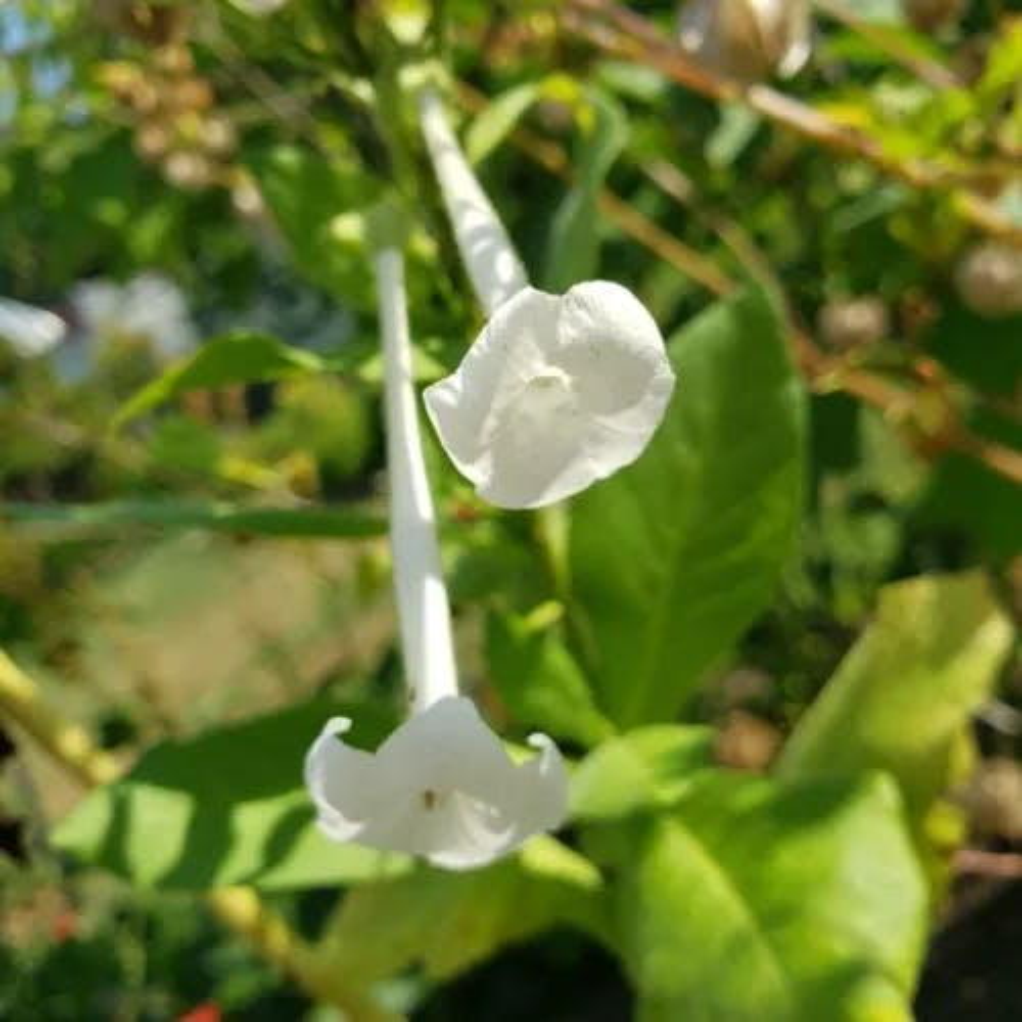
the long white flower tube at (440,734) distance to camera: 13.7 inches
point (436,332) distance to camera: 17.5 inches
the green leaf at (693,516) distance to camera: 18.0 inches
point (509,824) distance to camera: 14.3 inches
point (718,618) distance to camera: 18.1 inches
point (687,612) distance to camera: 18.2 inches
